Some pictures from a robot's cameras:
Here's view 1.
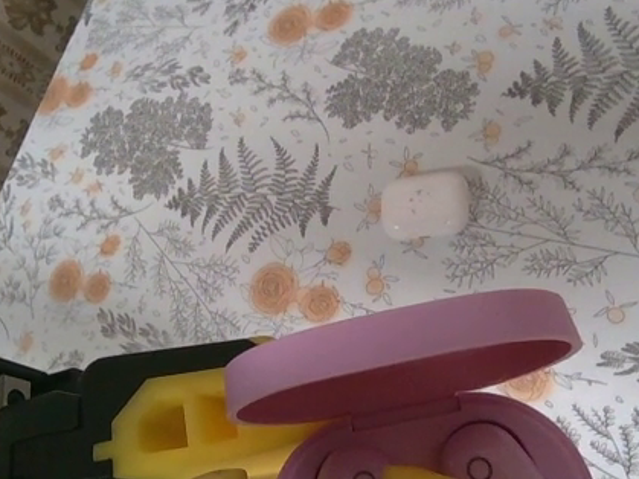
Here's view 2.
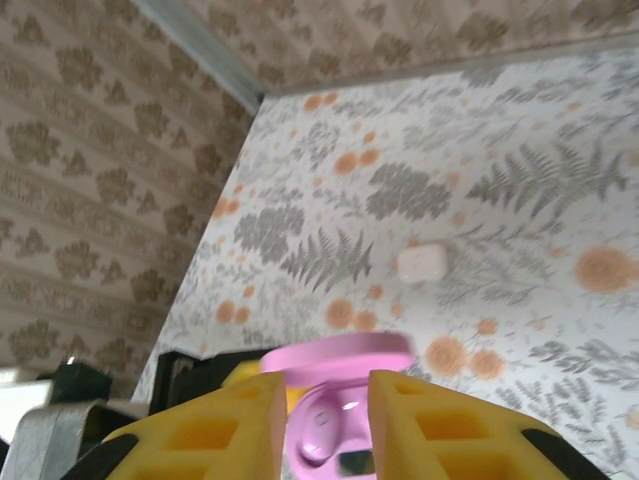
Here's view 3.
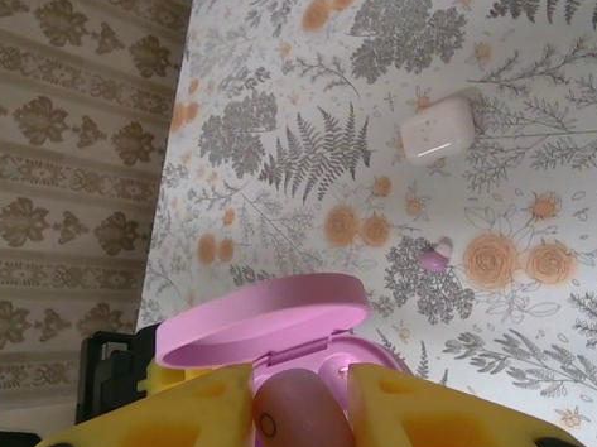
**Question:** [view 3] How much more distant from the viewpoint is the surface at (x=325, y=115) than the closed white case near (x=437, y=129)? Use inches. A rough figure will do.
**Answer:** 5 inches.

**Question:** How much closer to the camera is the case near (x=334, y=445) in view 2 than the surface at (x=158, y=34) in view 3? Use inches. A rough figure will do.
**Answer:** 25 inches.

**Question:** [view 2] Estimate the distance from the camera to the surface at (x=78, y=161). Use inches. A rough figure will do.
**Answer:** 25 inches.

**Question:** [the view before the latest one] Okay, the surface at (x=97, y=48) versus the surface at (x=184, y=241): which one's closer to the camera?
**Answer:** The surface at (x=97, y=48).

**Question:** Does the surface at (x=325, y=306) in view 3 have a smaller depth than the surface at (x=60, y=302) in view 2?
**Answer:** Yes.

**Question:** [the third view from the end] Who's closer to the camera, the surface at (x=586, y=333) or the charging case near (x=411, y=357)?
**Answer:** The charging case near (x=411, y=357).

